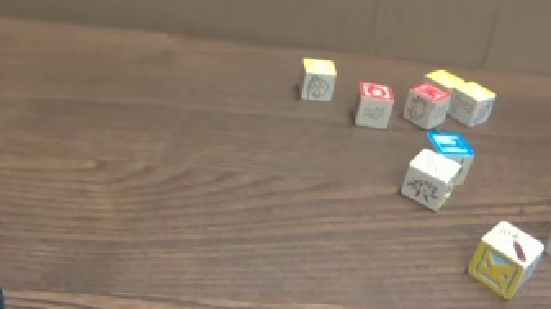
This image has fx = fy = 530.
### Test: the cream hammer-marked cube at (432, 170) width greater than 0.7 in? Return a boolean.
true

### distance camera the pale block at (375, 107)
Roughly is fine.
about 19 in

